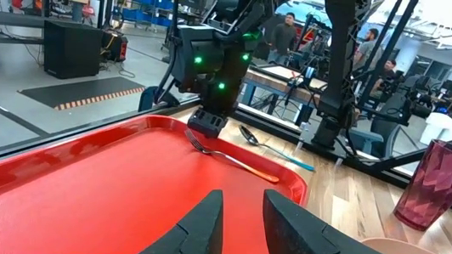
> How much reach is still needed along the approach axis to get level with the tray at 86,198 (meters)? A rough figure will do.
0.21 m.
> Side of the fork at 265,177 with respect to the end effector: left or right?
Right.
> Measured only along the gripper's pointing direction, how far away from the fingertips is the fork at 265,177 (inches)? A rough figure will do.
15 in.
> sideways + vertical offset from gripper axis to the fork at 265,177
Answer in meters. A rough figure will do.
Right 0.07 m, then down 0.16 m.
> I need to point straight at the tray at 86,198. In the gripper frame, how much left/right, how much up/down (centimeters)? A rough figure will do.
Left 18 cm, then down 11 cm.
